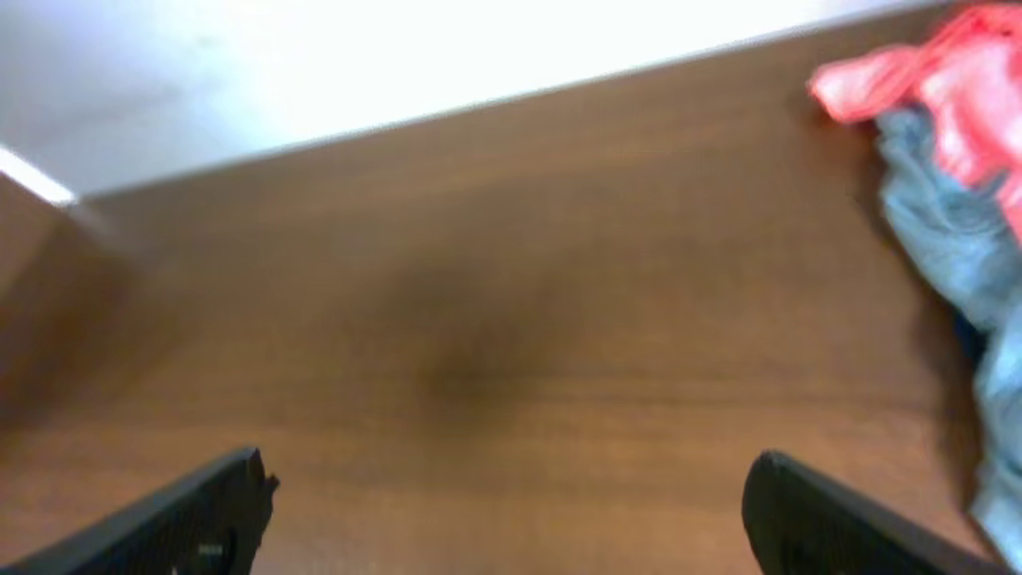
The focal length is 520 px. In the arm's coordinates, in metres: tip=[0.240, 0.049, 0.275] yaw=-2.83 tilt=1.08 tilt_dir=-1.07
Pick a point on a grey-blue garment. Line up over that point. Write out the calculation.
Grey-blue garment: at (946, 218)
Spot straight below the gripper: below the picture
Offset right in the picture ≈ 0.228 m
Offset up in the picture ≈ 0.215 m
Picture right, in the arm's axes = (cos(yaw), sin(yaw)) = (cos(-2.83), sin(-2.83)) = (-0.952, -0.307)
Picture up, in the arm's axes = (-sin(yaw), cos(yaw)) = (0.307, -0.952)
Move = offset right × picture right + offset up × picture up = 0.228 × (-0.952, -0.307) + 0.215 × (0.307, -0.952) = (-0.151, -0.275) m
Goal = tip + move = (0.240, 0.049) + (-0.151, -0.275) = (0.089, -0.226) m
Distance to move = √((-0.151)² + (-0.275)²) = 0.314 m
Already lined up (within 0.02 m)? 0.314 ≥ 0.02, so no
